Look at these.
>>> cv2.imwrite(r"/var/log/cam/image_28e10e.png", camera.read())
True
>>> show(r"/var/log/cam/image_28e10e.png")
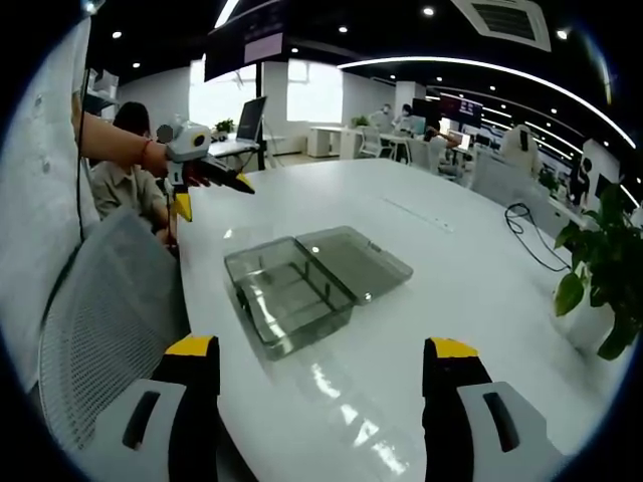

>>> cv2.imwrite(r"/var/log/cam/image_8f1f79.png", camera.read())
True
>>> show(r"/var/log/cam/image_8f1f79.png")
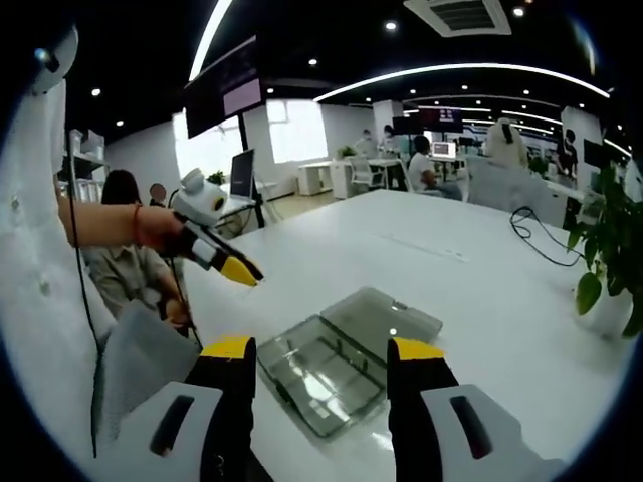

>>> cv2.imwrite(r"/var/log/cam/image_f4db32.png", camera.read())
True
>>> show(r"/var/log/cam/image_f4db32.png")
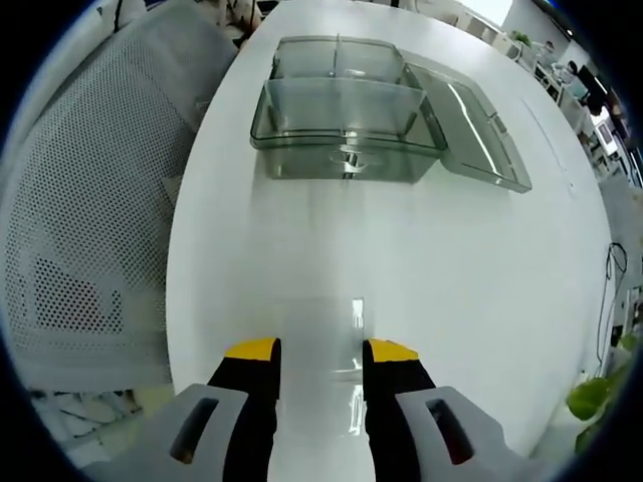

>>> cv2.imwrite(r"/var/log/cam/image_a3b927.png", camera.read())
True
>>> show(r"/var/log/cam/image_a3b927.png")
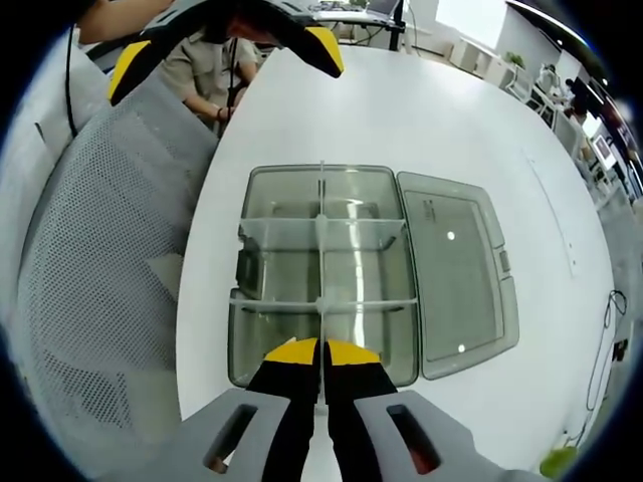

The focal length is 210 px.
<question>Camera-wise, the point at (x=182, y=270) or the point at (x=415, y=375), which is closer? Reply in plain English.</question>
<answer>The point at (x=415, y=375), it seems.</answer>
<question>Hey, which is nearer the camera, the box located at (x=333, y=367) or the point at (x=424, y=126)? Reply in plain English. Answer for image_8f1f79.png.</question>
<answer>the box located at (x=333, y=367)</answer>
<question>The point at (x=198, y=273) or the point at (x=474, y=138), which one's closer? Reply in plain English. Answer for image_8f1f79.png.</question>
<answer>The point at (x=198, y=273) is in front.</answer>
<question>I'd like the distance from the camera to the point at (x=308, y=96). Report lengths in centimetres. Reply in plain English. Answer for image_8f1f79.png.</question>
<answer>Around 478.6 centimeters.</answer>
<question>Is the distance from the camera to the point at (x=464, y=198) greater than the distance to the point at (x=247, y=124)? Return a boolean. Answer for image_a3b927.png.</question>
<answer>false</answer>
